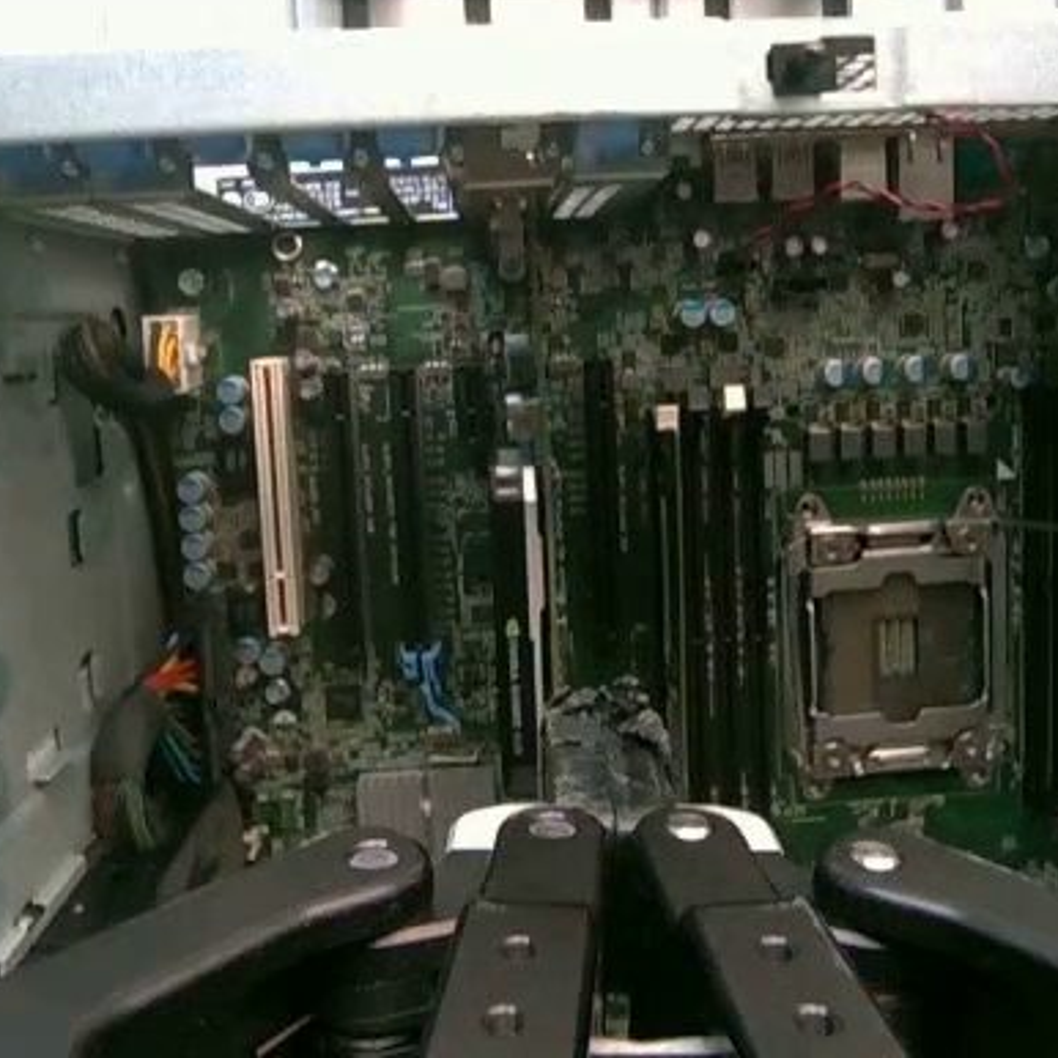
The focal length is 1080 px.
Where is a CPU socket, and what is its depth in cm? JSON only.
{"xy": [900, 607], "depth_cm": 35.3}
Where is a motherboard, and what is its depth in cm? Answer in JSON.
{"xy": [724, 481], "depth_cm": 34.6}
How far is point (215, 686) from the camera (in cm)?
32.8
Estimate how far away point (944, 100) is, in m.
0.194
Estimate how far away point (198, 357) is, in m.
0.326
